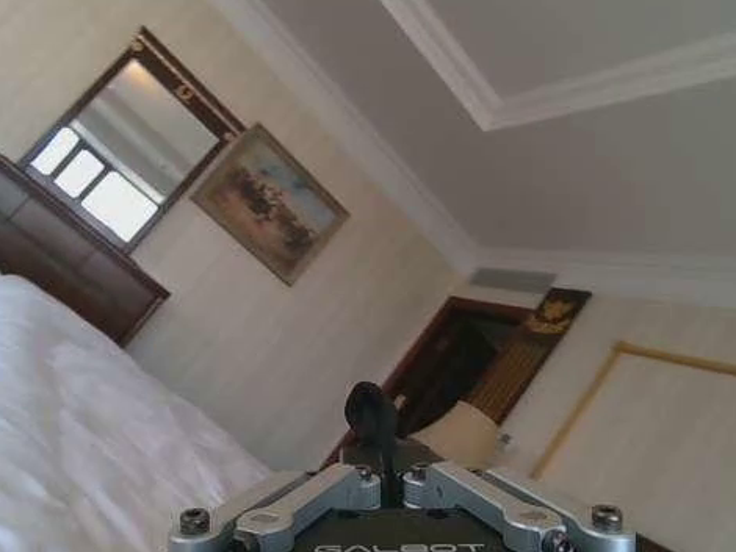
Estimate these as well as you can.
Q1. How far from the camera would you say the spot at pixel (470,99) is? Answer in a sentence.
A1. Its depth is about 315 cm.

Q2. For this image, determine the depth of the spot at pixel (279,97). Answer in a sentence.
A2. It's roughly 373 cm from the lens.

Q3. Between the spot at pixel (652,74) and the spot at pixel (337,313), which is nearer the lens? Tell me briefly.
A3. Going with the spot at pixel (652,74).

